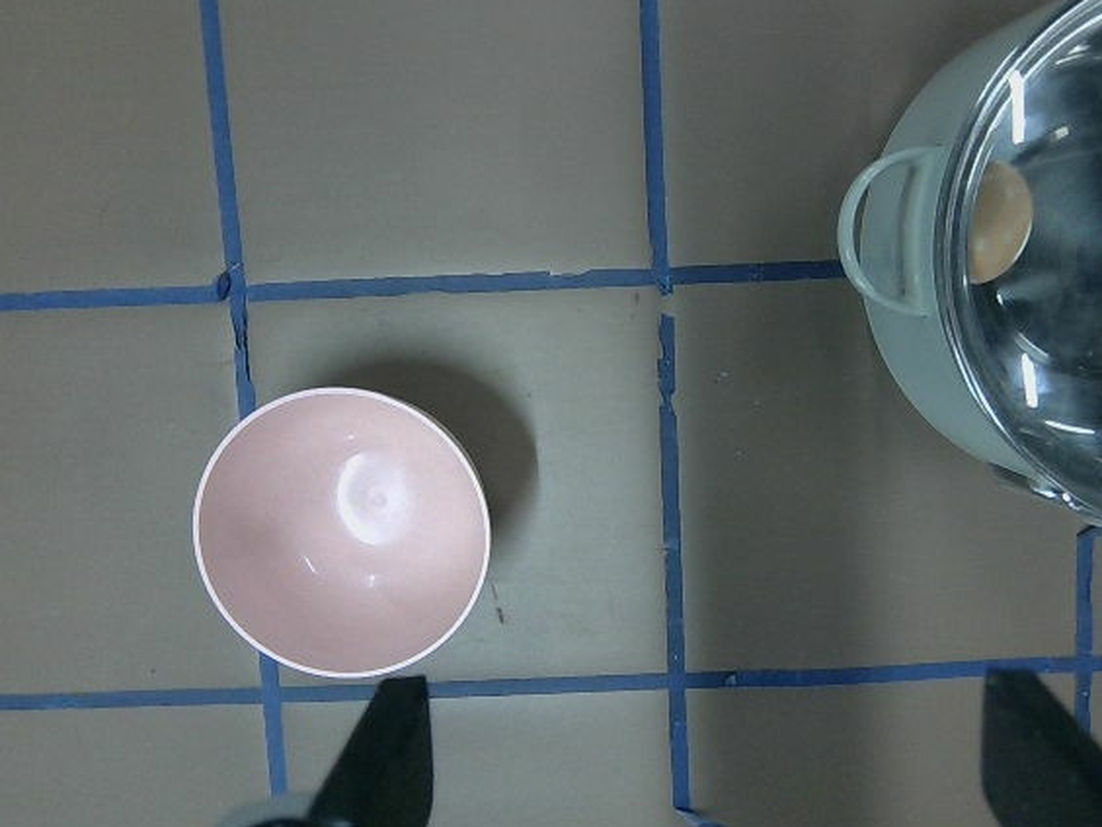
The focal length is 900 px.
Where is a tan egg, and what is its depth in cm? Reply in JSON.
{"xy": [1003, 213], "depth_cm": 43.2}
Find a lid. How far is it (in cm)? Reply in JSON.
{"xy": [1095, 246], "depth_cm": 47.2}
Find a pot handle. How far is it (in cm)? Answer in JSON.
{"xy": [925, 158], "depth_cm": 38.4}
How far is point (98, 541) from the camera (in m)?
0.525
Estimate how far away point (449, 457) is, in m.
0.491
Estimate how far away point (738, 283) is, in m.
0.509
